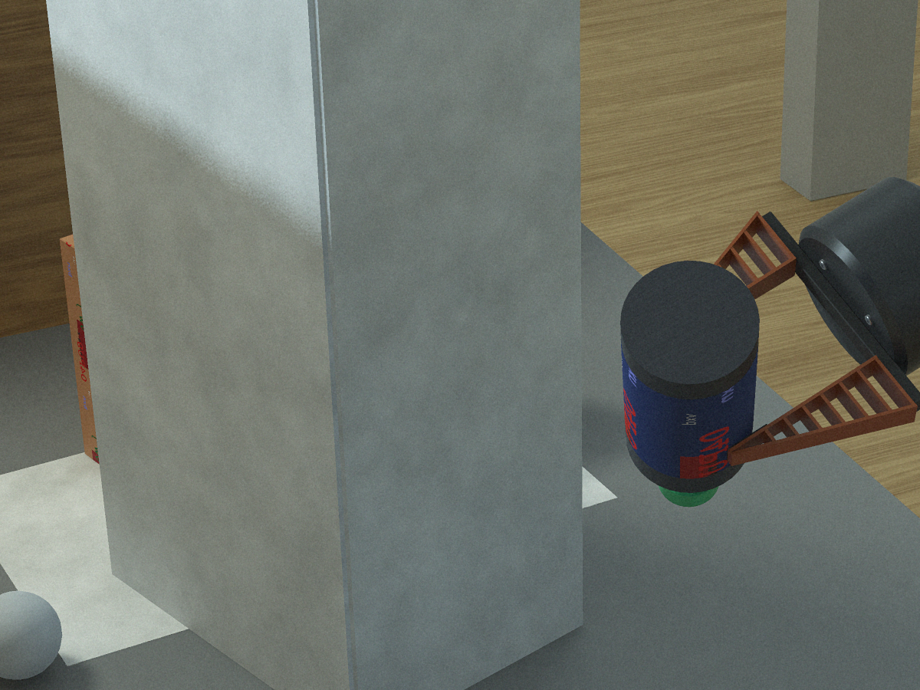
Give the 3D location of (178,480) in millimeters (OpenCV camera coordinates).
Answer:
(-180, 87, 1528)

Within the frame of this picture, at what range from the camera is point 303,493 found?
4.637ft

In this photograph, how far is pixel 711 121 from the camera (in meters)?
4.263

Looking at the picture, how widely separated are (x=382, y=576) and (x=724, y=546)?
32.5 cm

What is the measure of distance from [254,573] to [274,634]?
41 millimetres

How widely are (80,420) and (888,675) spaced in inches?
26.29

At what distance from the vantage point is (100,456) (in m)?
1.600

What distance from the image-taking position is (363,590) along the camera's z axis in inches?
55.98

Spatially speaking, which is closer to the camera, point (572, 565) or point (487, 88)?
point (487, 88)

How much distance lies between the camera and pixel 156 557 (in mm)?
1587

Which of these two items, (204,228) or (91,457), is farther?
(91,457)

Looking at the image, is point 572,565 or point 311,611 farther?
point 572,565

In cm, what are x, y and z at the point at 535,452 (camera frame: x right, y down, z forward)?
(4.7, 6.7, 148.5)

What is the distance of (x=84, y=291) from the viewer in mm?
1540

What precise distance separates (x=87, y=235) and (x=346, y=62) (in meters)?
0.309

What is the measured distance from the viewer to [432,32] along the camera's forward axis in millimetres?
1306

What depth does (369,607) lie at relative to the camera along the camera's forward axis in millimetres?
1431
